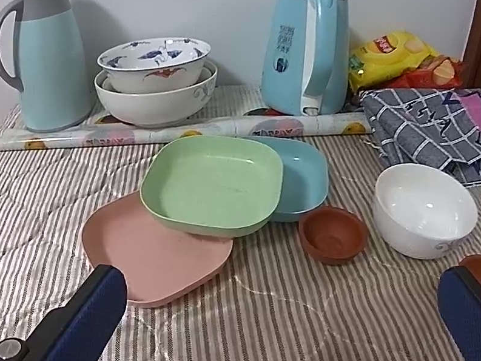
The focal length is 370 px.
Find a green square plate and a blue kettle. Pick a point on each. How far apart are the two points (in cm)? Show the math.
Green square plate: at (206, 185), depth ≈ 41.2 cm
Blue kettle: at (304, 73), depth ≈ 55.2 cm
Difference across the image ≈ 19.9 cm
Depth difference = 55.2 − 41.2 = 14.0 cm
Total distance = √(difference across the image² + depth difference²) = √(19.9² + 14.0²) = 24.3 cm
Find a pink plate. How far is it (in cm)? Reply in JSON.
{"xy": [162, 264], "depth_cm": 35.1}
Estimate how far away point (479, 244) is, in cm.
41.5
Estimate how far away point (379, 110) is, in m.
0.534
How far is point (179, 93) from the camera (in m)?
0.489
